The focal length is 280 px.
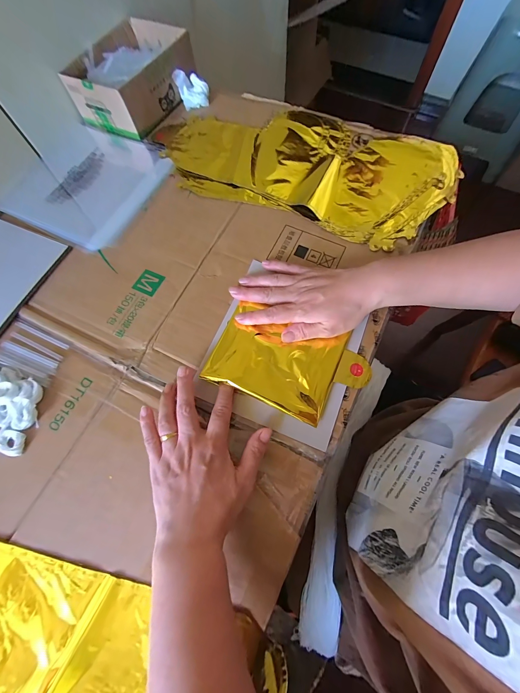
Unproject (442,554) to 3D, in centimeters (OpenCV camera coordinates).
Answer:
(12.5, 14.3, 19.3)

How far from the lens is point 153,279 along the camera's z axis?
374 millimetres

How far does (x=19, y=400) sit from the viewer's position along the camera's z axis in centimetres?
31.1

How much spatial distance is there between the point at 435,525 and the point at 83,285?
461 mm

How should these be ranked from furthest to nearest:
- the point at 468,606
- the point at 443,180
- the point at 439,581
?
the point at 443,180
the point at 439,581
the point at 468,606

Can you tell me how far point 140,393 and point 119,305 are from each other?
12.5 cm

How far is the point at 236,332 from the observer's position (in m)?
0.342

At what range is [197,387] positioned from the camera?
322 mm

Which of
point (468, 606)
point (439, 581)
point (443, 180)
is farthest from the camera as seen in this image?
point (443, 180)

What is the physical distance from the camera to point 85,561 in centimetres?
26.6

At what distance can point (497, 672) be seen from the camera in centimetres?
14.1

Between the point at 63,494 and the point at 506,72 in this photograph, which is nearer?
the point at 63,494

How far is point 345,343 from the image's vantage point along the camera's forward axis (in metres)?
0.334

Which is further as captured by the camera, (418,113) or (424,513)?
(418,113)

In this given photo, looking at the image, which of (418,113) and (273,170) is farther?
(418,113)

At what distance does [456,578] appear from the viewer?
176 millimetres

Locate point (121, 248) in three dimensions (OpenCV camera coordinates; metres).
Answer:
(-0.195, -0.138, 0.396)

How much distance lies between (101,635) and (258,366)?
27.9cm

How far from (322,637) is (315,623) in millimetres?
26

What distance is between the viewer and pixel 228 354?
1.079ft

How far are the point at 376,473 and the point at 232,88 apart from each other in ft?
5.289

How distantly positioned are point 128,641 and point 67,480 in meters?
0.153

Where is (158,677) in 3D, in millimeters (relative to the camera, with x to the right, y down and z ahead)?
(-64, 209, 178)
